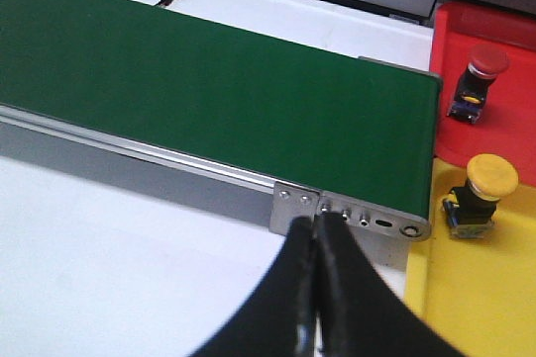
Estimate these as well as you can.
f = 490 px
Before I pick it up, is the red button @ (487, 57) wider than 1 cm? yes
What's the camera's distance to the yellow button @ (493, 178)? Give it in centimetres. The yellow button @ (493, 178) is at a depth of 35.9 cm.
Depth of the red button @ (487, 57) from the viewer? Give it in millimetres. The red button @ (487, 57) lies at roughly 451 mm from the camera.
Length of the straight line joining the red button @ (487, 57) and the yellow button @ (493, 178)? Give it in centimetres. From the red button @ (487, 57) to the yellow button @ (493, 178) it is 13.9 cm.
